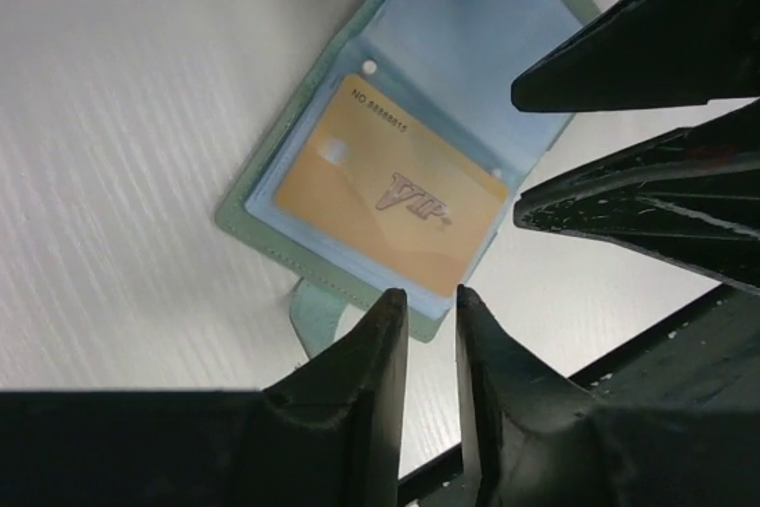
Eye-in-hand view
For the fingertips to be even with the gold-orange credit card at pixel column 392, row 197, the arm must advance 0.063 m.
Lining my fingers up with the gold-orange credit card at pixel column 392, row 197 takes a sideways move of 0.015 m to the left.
